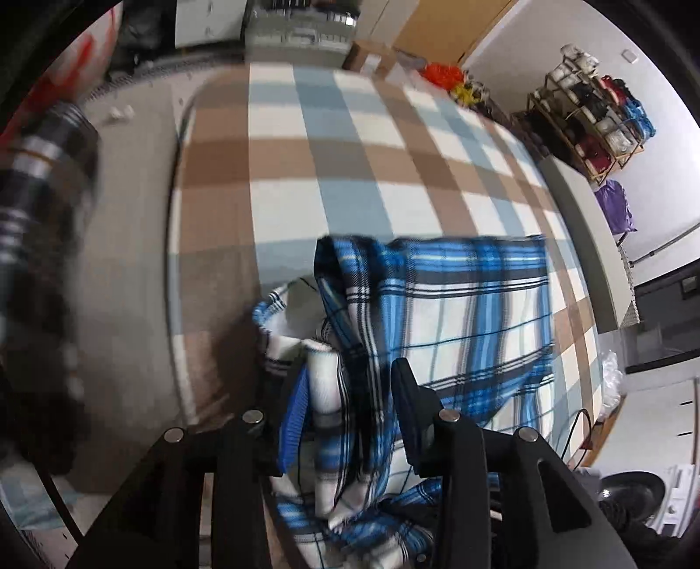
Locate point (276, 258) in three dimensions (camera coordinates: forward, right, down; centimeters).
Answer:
(16.8, -4.6, -2.5)

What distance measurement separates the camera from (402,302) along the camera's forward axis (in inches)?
5.37

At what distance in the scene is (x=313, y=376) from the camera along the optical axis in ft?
0.358

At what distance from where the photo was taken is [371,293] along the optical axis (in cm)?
12.3

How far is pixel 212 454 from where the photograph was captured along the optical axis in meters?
0.062

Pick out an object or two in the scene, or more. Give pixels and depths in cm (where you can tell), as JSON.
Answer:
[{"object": "blue plaid shirt", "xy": [460, 315], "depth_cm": 15.8}, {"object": "shelf", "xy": [595, 118]}, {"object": "checked bed cover", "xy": [350, 166], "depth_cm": 21.3}]

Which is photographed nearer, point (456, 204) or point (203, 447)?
point (203, 447)

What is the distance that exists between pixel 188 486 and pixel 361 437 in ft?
0.267

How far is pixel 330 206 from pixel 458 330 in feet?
0.414

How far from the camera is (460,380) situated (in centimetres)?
16.2

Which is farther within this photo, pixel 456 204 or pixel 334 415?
pixel 456 204

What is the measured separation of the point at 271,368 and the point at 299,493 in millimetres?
75

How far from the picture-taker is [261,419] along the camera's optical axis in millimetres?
76

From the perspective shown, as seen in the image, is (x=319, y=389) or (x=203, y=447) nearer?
(x=203, y=447)

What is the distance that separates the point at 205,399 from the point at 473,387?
6.75 inches

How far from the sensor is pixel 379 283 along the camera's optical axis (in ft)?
0.405

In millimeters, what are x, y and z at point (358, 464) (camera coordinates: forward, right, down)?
(112, 5, 80)

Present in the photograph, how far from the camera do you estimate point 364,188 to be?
21.0 cm
